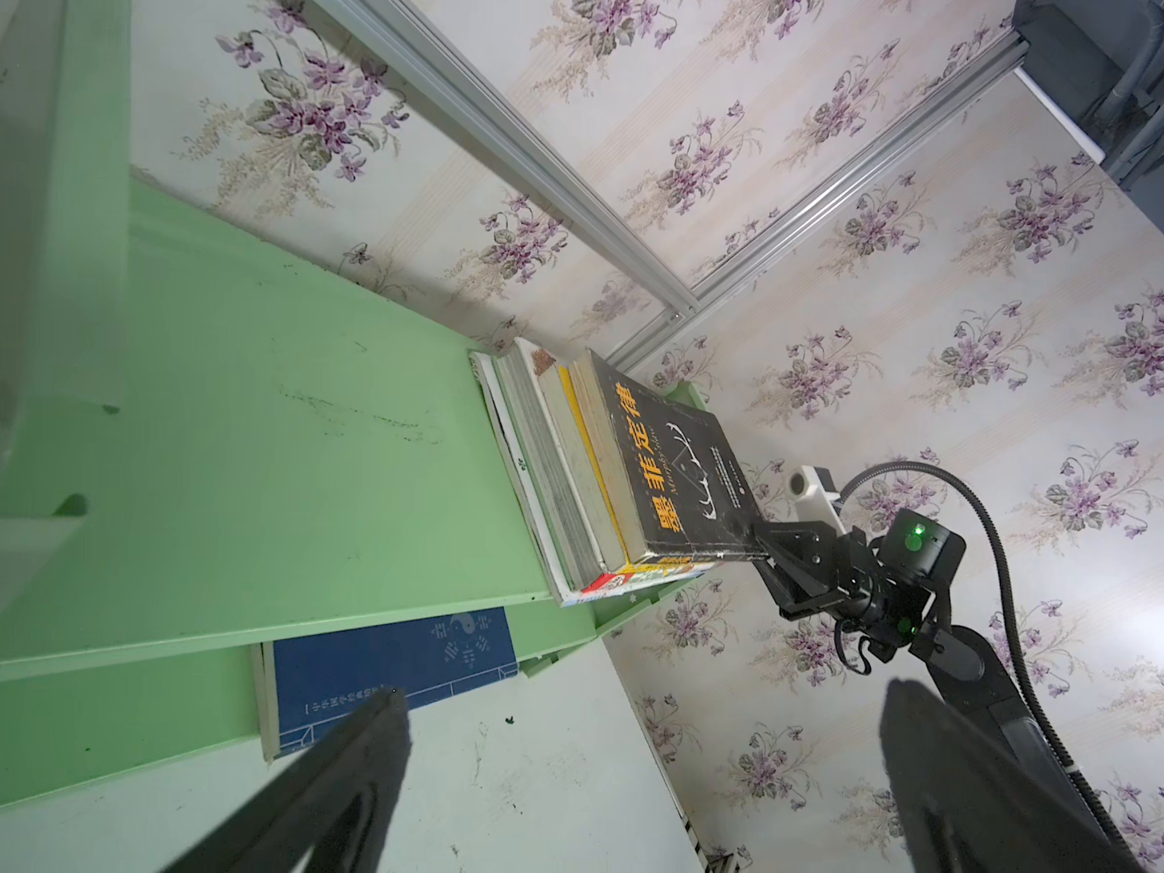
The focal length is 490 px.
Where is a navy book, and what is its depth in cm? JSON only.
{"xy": [444, 656], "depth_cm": 36.7}
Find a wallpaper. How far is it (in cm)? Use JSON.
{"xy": [987, 329], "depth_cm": 69.6}
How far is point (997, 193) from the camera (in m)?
0.698
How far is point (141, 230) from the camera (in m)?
0.205
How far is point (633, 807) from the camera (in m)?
0.653
